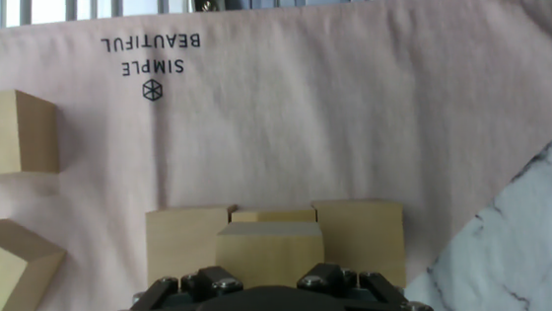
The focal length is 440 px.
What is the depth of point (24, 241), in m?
0.346
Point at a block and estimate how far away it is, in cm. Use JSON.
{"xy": [9, 139], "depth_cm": 32.1}
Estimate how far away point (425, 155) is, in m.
0.378
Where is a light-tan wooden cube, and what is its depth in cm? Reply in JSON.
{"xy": [361, 223], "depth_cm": 31.7}
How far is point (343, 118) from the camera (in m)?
0.380
